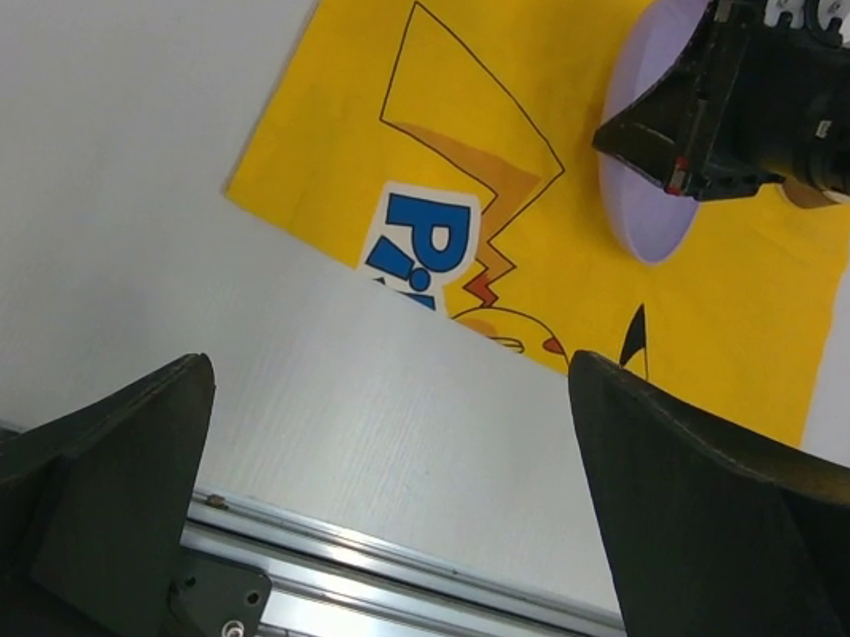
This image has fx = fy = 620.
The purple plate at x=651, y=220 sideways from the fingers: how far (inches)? 8.0 in to the right
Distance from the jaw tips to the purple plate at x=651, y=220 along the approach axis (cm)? 27.0 cm
